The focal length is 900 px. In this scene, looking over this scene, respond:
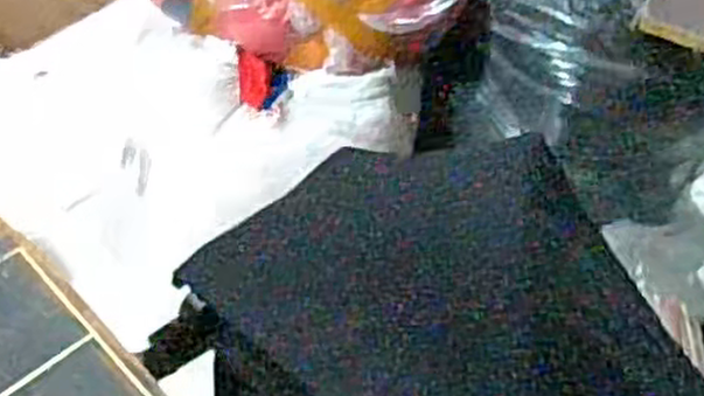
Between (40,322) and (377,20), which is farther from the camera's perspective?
(377,20)

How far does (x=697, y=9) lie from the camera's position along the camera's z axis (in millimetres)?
1493

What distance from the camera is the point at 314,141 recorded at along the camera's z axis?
132.3cm

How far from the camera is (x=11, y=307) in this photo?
24.58 inches

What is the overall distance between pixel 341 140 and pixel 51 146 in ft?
3.522

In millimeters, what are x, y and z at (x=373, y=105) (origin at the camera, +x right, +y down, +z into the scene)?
(29, -135, 1319)

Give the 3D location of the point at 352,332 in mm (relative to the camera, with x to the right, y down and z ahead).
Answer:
(-2, 118, 809)

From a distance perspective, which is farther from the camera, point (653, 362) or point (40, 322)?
point (653, 362)

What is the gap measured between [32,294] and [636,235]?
0.998m

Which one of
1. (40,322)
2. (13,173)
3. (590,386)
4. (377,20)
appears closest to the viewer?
(40,322)

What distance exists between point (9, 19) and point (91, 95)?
1.619ft

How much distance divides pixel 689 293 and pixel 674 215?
11.6cm

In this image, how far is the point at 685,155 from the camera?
4.705ft

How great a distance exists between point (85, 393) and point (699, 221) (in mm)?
1094

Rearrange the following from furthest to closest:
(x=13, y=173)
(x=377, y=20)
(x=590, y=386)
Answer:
(x=13, y=173)
(x=377, y=20)
(x=590, y=386)

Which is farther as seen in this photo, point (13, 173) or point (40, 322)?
point (13, 173)

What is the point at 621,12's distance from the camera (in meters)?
1.236

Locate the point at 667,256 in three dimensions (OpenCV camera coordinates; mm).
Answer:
(465, 84, 1418)

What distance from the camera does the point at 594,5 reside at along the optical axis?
1236 millimetres

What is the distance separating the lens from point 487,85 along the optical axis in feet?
4.653

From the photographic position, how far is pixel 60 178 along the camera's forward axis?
2045 millimetres

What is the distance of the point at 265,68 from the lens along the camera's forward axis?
4.389 feet

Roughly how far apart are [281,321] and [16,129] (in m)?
1.573
